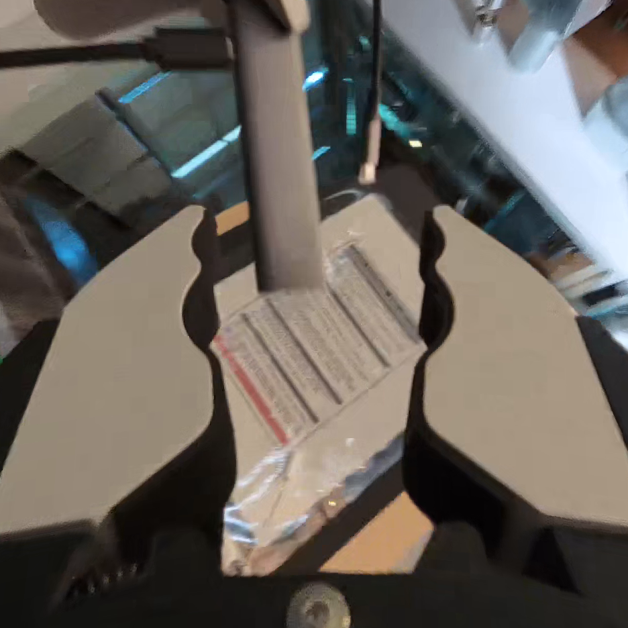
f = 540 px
> How much distance separates the camera from the flat grey usb-c hub at column 274, row 154? (in centimetres) Answer in JSON.
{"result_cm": 15.7}
> How much distance separates the camera from the loose pale plug at column 368, row 168? (in centimetres) Answer in JSON.
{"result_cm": 56.9}
> How much distance separates the camera from the spot at pixel column 429, row 467? (in centimetres) Answer in JSON.
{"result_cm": 7.5}
